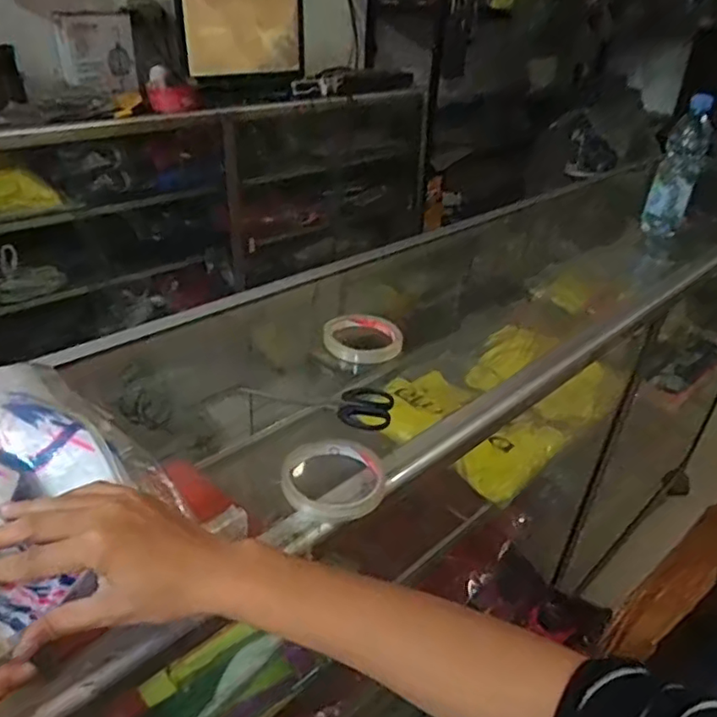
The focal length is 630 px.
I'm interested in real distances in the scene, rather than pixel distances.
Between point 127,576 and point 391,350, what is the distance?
43.1 cm

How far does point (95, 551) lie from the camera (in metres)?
0.354

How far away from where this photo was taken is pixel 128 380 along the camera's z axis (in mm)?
2448

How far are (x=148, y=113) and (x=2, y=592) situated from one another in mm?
1808

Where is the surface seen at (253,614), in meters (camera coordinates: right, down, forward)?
(-0.062, 0.152, 0.371)

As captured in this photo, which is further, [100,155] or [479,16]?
[479,16]

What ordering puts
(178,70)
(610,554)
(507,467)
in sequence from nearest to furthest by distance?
(507,467)
(610,554)
(178,70)

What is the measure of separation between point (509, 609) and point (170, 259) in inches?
60.59

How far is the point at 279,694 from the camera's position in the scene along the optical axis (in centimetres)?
56.0

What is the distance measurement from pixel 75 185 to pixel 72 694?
1710 millimetres

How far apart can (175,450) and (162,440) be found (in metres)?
0.065

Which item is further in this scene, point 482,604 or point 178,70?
point 178,70

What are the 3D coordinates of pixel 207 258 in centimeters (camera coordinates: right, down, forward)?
(-52.8, -35.0, 218.6)

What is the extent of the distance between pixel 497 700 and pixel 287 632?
12.8 centimetres

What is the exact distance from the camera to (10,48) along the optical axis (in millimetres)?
1693

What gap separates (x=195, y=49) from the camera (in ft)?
7.047

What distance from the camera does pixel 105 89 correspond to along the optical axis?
198.8cm

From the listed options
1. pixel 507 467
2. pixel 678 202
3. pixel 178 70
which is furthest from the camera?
pixel 178 70

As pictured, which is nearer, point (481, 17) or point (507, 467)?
point (507, 467)

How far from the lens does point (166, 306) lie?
218.9cm

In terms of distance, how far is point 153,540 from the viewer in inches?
14.28

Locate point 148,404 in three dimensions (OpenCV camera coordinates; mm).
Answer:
(-833, 183, 2479)

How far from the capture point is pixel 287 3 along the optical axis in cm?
223.1
